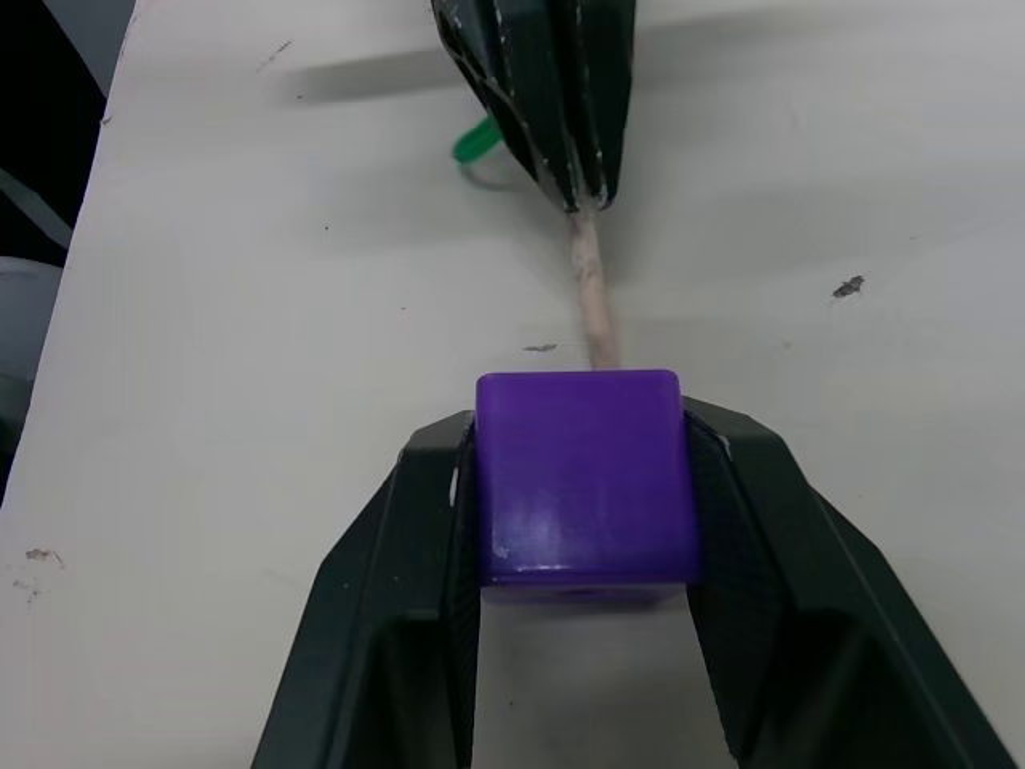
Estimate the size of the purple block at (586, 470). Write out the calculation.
Real size ≈ 2.8 cm
Opposite edges: (583, 372), (590, 587)
Size in pixels = √((590 − 583)² + (587 − 372)²) = 215 px
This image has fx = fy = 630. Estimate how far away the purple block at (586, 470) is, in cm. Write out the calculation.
Depth = focal length × real size ÷ size in pixels = 630 × 2.8 ÷ 215 = 8.2 cm
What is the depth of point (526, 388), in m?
0.086
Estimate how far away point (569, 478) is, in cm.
8.0
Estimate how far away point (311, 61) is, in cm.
16.9
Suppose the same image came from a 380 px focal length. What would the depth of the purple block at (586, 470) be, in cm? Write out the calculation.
Depth = focal length × real size ÷ size in pixels = 380 × 2.8 ÷ 215 = 4.9 cm
